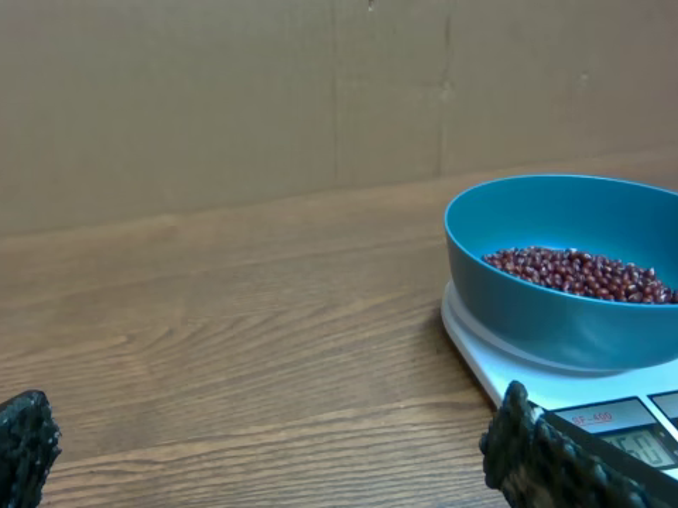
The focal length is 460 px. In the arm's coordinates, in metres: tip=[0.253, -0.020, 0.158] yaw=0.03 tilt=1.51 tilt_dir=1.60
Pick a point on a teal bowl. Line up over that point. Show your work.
Teal bowl: pixel (637, 223)
Where the gripper would land: below the image
Error right in the image ≈ 0.251 m
Error up in the image ≈ 0.228 m
Image right, in the arm's axes = (cos(yaw), sin(yaw)) = (cos(0.03), sin(0.03)) = (1.000, 0.030)
Image up, in the arm's axes = (-sin(yaw), cos(yaw)) = (-0.030, 1.000)
Move = error right * image right + error up * image up = 0.251 * (1.000, 0.030) + 0.228 * (-0.030, 1.000) = (0.244, 0.236) m
New position = tip + move = (0.253, -0.020) + (0.244, 0.236) = (0.497, 0.216) m
Length of the move = sqrt(0.244^2 + 0.236^2) = 0.339 m
Lined up before moving (within 0.02 m)? 0.339 >= 0.02, so no
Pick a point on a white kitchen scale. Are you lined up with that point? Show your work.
White kitchen scale: pixel (656, 408)
Where the gripper would land: below the image
Error right in the image ≈ 0.206 m
Error up in the image ≈ 0.117 m
Image right, in the arm's axes = (cos(yaw), sin(yaw)) = (cos(0.03), sin(0.03)) = (1.000, 0.030)
Image up, in the arm's axes = (-sin(yaw), cos(yaw)) = (-0.030, 1.000)
Move = error right * image right + error up * image up = 0.206 * (1.000, 0.030) + 0.117 * (-0.030, 1.000) = (0.202, 0.123) m
New position = tip + move = (0.253, -0.020) + (0.202, 0.123) = (0.455, 0.103) m
Length of the move = sqrt(0.202^2 + 0.123^2) = 0.237 m
Lined up (within 0.02 m)? 0.237 >= 0.02, so no
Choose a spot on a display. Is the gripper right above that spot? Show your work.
Display: pixel (637, 442)
Where the gripper would land: below the image
Error right in the image ≈ 0.184 m
Error up in the image ≈ 0.098 m
Image right, in the arm's axes = (cos(yaw), sin(yaw)) = (cos(0.03), sin(0.03)) = (1.000, 0.030)
Image up, in the arm's axes = (-sin(yaw), cos(yaw)) = (-0.030, 1.000)
Move = error right * image right + error up * image up = 0.184 * (1.000, 0.030) + 0.098 * (-0.030, 1.000) = (0.181, 0.104) m
New position = tip + move = (0.253, -0.020) + (0.181, 0.104) = (0.434, 0.084) m
Length of the move = sqrt(0.181^2 + 0.104^2) = 0.209 m
Lined up (within 0.02 m)? 0.209 >= 0.02, so no
